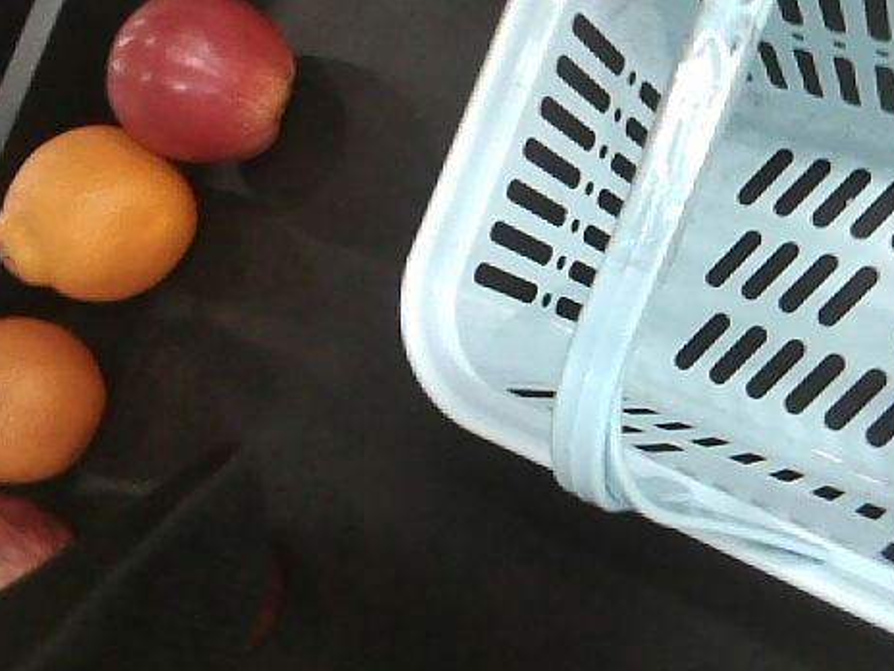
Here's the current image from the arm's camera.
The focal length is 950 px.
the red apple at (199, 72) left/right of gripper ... Left.
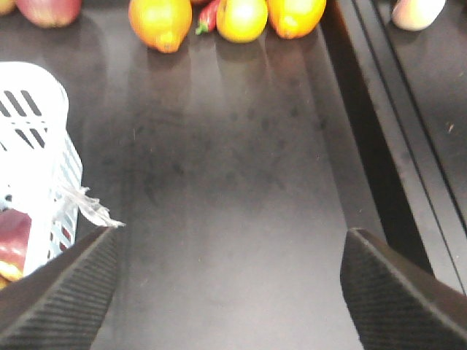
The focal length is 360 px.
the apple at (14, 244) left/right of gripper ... Left.
